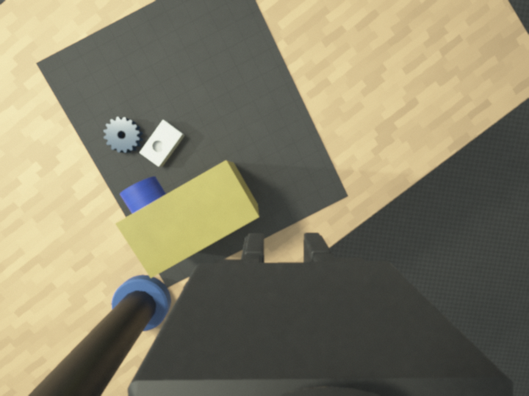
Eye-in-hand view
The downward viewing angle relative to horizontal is 83 deg.
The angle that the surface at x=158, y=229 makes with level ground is 0 deg.
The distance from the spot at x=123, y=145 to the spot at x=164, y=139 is 2.5 inches.
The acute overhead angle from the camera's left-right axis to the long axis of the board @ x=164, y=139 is 53 deg.
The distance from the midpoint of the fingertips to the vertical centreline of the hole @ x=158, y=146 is 7.2 inches.
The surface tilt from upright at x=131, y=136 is 90 deg.
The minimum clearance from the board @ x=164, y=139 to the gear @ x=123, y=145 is 0.4 inches.
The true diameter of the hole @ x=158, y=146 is 0.7 inches.
